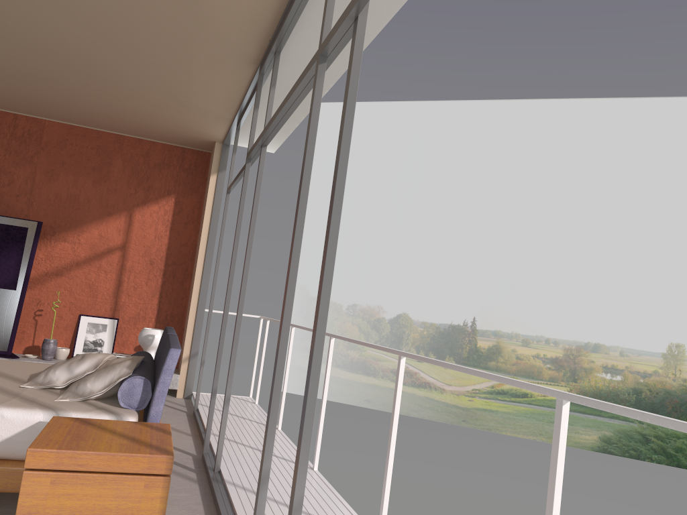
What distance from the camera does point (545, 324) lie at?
2166 cm

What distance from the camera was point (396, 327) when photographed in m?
23.7

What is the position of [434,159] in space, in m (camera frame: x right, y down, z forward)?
(3.68, -3.95, 24.06)

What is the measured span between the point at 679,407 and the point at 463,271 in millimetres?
8536

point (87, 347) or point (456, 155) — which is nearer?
point (87, 347)

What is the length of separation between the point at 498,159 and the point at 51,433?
2224 centimetres

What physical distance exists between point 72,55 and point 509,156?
65.4 feet

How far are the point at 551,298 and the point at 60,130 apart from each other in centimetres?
1837

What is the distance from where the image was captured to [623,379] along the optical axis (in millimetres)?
20472

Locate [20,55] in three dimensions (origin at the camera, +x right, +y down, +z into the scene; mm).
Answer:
(-2901, -1811, 5343)

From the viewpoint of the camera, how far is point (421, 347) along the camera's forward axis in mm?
23209

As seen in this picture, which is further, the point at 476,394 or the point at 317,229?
the point at 317,229

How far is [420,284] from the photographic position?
77.3 ft

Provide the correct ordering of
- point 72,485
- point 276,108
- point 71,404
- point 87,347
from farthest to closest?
1. point 87,347
2. point 276,108
3. point 71,404
4. point 72,485

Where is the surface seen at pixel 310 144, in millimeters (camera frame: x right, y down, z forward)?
(-144, -500, 2629)

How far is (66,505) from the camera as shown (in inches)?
92.9

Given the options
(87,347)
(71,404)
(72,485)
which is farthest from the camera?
(87,347)

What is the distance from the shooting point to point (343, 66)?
466 cm

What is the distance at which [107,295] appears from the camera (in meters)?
7.46

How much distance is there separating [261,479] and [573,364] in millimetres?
20693

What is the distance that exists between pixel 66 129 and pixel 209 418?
469 cm

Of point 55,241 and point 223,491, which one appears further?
point 55,241

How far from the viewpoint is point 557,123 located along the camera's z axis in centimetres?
2246
